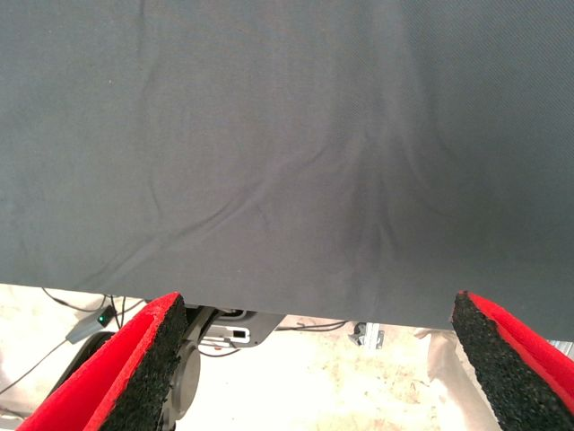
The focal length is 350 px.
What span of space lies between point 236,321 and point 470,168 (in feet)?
3.130

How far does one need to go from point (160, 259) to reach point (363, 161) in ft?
0.559

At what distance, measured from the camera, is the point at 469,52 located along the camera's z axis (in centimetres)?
18.9

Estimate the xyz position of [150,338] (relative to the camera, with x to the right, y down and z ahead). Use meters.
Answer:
(-0.029, 0.025, 0.073)

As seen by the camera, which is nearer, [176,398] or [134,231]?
[134,231]

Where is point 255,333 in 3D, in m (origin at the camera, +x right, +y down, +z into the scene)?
(-0.107, 0.354, 1.099)

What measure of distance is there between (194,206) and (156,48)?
0.337 feet

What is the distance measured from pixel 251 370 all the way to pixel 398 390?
730 mm

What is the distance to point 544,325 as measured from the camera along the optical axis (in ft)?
0.858

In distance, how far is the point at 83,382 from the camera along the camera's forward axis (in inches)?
2.45

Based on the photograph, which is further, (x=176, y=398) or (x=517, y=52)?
(x=176, y=398)

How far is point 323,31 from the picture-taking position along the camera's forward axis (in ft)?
0.630

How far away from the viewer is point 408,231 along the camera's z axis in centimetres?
24.0

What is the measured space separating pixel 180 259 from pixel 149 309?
0.628ft

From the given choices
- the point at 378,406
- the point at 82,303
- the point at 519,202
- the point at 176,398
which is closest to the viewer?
the point at 519,202

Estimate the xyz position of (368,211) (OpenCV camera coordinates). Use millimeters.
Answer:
(54, -7, 237)

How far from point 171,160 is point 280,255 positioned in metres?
0.102

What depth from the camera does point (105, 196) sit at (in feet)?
0.821

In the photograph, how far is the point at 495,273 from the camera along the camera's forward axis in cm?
24.7

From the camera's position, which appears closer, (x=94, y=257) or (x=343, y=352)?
(x=94, y=257)

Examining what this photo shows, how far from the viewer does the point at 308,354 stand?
1.641m

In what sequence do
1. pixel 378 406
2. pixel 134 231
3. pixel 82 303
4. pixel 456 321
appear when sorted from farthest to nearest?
pixel 378 406, pixel 82 303, pixel 134 231, pixel 456 321

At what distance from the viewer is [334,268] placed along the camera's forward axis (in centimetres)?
25.9
